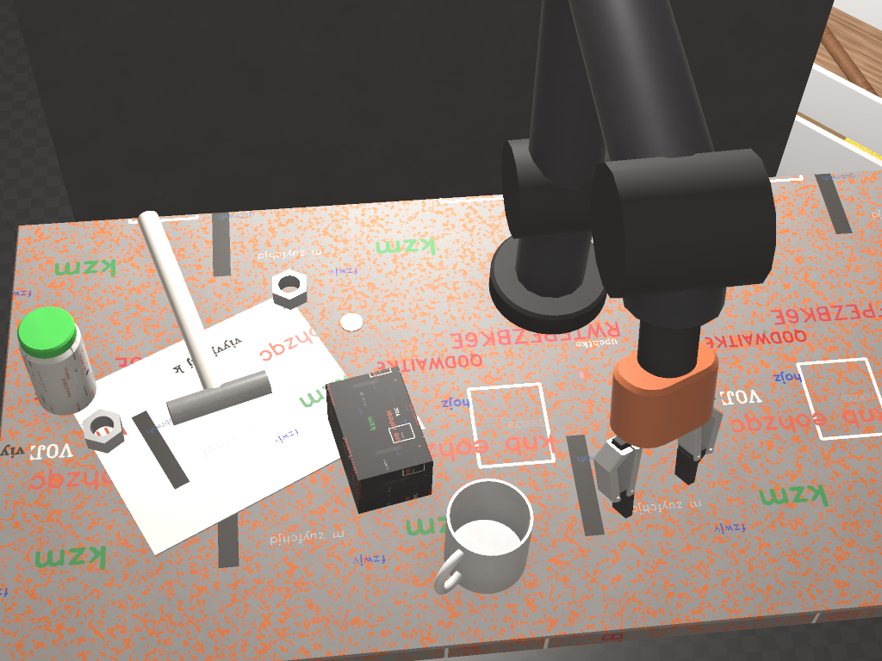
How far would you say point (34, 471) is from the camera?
56.85 inches

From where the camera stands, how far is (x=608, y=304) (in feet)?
5.237

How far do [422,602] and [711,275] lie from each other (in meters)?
0.516

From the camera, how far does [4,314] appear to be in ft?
7.655

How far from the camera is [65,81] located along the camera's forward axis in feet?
6.147

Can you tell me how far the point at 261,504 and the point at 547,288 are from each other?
15.66 inches

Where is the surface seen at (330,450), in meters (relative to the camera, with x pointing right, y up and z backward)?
(-0.118, -0.128, -1.467)

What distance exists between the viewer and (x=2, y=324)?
232.2 centimetres

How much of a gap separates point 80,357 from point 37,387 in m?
0.062

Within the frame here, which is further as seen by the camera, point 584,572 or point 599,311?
point 599,311

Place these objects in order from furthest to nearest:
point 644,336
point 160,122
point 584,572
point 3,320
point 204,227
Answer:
point 3,320, point 160,122, point 204,227, point 584,572, point 644,336

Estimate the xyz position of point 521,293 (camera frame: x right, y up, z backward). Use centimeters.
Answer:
(9.1, 4.2, -155.8)

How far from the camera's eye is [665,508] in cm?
144.0

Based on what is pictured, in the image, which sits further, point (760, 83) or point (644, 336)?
point (760, 83)

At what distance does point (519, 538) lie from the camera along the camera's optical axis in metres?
1.407

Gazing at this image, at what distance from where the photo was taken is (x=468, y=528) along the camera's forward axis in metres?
1.415

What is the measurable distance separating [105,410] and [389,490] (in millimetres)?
320
